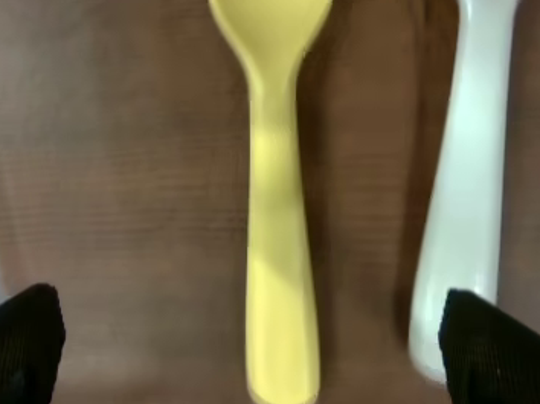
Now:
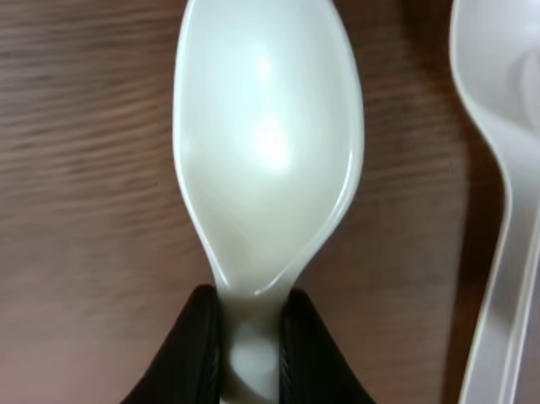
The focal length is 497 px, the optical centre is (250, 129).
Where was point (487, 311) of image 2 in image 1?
out of view
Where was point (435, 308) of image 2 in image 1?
out of view
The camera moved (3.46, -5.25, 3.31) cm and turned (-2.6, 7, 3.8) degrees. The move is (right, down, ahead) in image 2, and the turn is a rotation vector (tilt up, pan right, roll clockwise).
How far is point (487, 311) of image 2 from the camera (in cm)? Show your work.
In image 1: out of view, so can't triangulate
Depth by eye ~ 10.2 cm
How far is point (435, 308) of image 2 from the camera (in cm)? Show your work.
In image 1: out of view, so can't triangulate
Depth by eye ~ 10.3 cm
